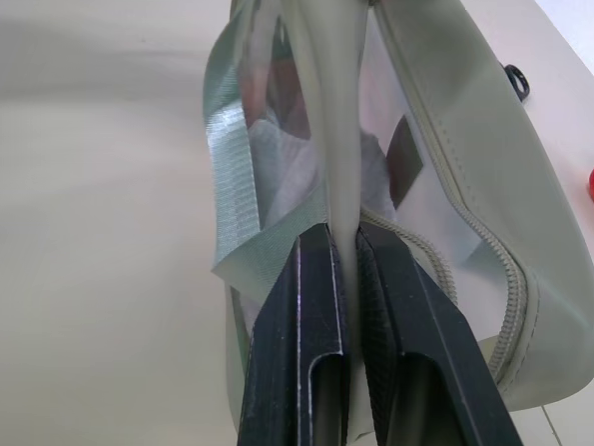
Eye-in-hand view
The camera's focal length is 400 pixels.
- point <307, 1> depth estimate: 10.8 centimetres
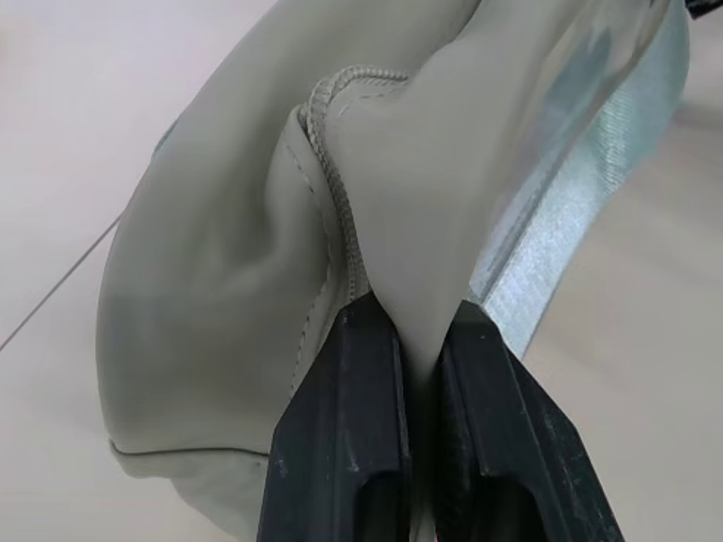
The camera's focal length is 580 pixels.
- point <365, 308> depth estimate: 8.0 centimetres
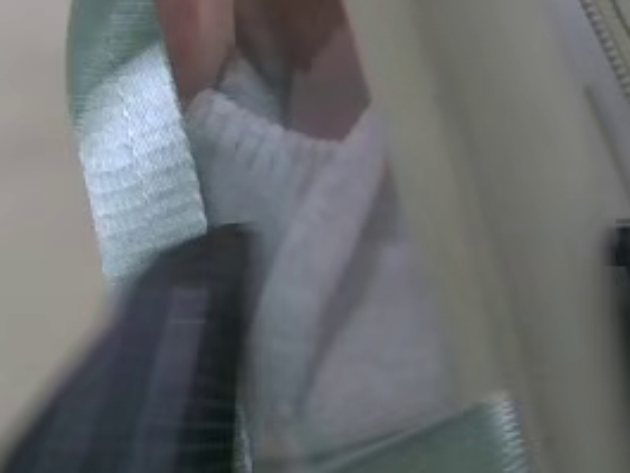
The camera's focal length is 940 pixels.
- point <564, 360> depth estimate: 8.2 centimetres
